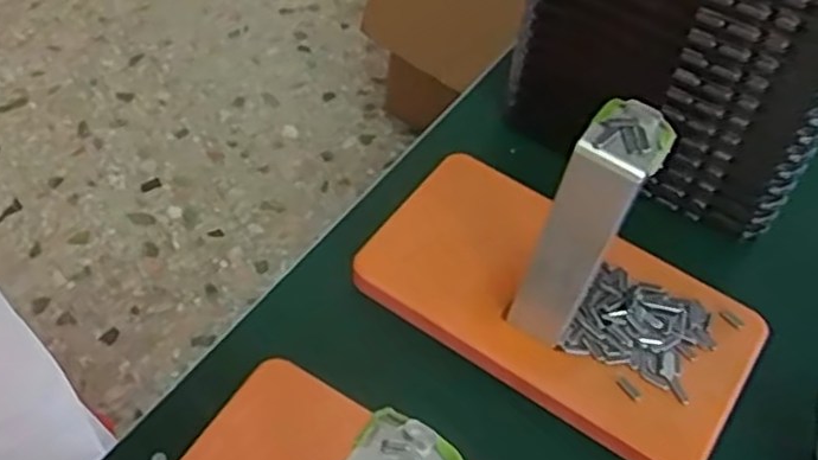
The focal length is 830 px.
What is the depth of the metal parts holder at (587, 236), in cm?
33.3
